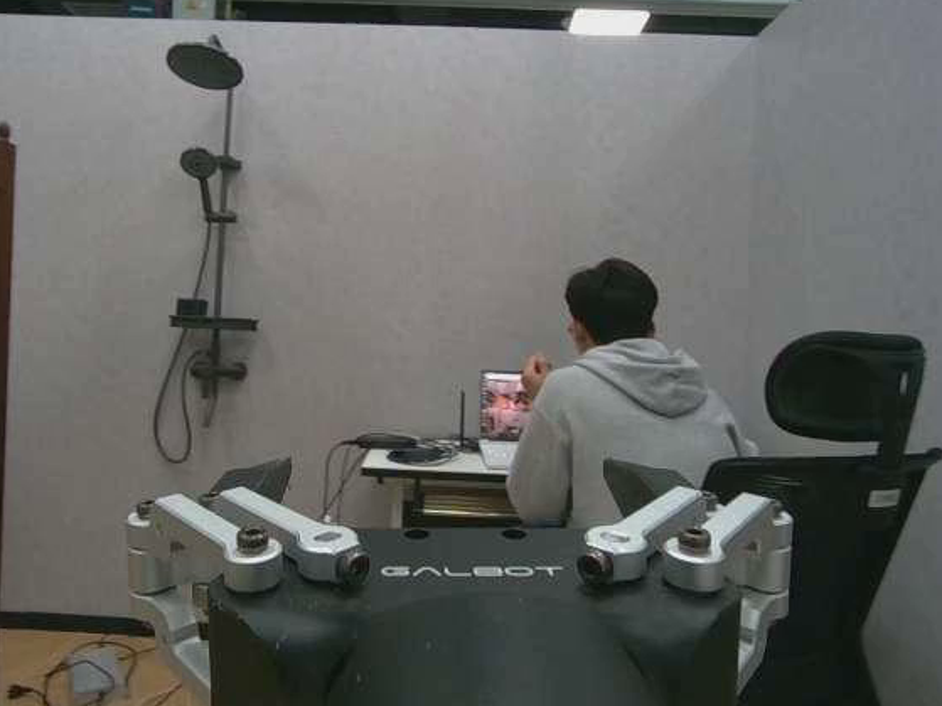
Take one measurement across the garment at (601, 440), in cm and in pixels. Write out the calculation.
Physical span ≈ 42.9 cm
Edges: (508, 491), (705, 384)
Apparent span = √((705 - 508)² + (491 - 384)²) = 224 px
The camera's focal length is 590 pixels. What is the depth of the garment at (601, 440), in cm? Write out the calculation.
Distance = focal length × physical span / apparent span = 590 × 42.9 / 224 = 113.0 cm
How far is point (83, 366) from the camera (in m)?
1.977
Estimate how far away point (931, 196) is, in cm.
121.7
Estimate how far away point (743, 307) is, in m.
1.923
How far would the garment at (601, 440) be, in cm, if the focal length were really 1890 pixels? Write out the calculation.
Distance = focal length × physical span / apparent span = 1890 × 42.9 / 224 = 362.0 cm
